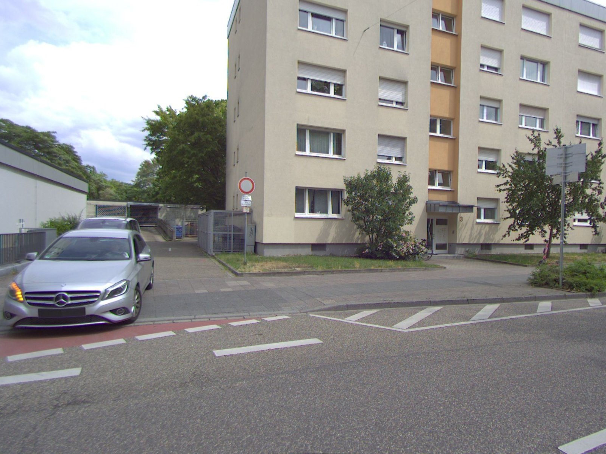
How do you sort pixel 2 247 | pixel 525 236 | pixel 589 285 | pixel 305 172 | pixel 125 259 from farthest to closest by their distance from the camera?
1. pixel 525 236
2. pixel 305 172
3. pixel 2 247
4. pixel 589 285
5. pixel 125 259

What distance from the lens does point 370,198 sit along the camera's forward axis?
15899 millimetres

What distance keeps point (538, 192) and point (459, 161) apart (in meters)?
4.57

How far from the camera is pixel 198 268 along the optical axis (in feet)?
38.5

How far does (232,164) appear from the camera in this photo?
24.4 m

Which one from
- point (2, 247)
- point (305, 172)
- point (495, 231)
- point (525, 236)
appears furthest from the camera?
point (495, 231)

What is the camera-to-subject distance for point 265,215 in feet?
54.7

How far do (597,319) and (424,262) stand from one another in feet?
26.0

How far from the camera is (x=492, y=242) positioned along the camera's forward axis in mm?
21231

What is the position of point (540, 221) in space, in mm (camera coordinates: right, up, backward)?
(11852, 259, -18067)

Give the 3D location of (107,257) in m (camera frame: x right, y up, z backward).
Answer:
(-3.33, -0.49, -6.53)

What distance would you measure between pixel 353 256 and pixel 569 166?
772 centimetres

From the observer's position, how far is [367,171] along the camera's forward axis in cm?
1825

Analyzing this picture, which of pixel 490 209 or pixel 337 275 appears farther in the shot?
pixel 490 209

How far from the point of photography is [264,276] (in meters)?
10.6

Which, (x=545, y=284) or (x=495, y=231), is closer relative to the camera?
(x=545, y=284)

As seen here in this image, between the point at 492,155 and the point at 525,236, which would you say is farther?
the point at 492,155

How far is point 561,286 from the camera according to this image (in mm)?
9670

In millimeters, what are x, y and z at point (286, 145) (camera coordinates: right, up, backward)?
(-720, 3574, -16969)

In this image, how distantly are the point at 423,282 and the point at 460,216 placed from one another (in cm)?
1178

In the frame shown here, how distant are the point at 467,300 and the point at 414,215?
11.6 m

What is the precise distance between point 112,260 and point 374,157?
14357 millimetres

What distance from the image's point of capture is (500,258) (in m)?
17.5
